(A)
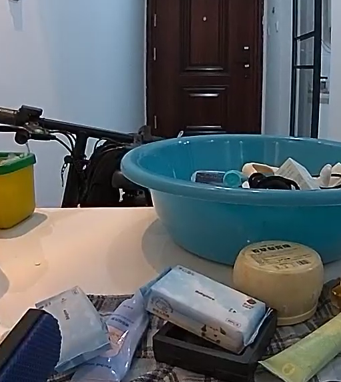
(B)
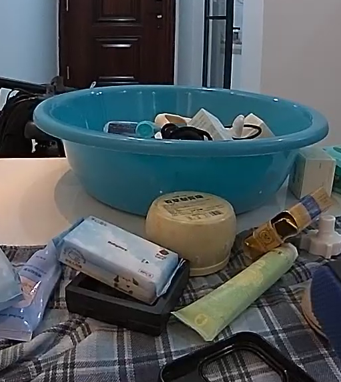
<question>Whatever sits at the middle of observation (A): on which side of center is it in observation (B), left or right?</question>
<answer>Left.</answer>
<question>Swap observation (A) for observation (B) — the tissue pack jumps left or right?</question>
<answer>Left.</answer>
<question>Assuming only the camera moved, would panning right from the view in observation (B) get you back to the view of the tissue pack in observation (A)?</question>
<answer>No.</answer>
